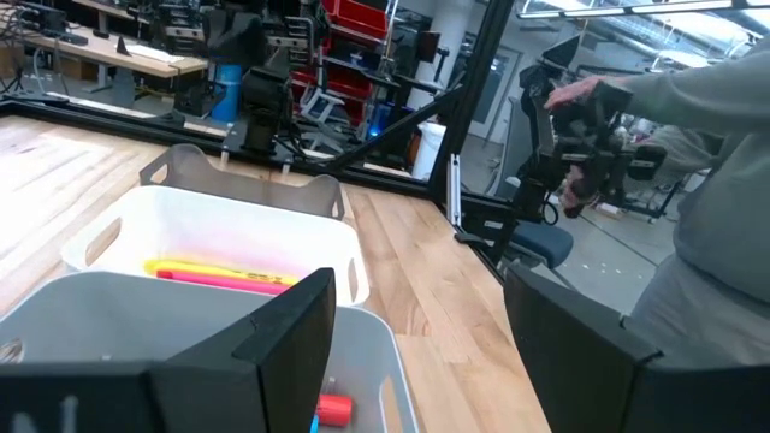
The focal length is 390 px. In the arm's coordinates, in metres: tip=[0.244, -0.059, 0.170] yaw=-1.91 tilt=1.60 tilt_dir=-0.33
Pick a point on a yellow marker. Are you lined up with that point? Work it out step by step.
Yellow marker: at (153, 265)
Going straight down, the gripper lands: below the image
Error right in the image ~ -0.186 m
Error up in the image ~ 0.225 m
Image right, in the arm's axes = (cos(yaw), sin(yaw)) = (cos(-1.91), sin(-1.91)) = (-0.333, -0.943)
Image up, in the arm's axes = (-sin(yaw), cos(yaw)) = (0.943, -0.333)
Move = error right * image right + error up * image up = -0.186 * (-0.333, -0.943) + 0.225 * (0.943, -0.333) = (0.274, 0.100) m
Target = tip + move = (0.244, -0.059) + (0.274, 0.100) = (0.518, 0.041) m
Length of the move = sqrt(0.274**2 + 0.100**2) = 0.292 m
Lined up (within 0.02 m)? 0.292 >= 0.02, so no
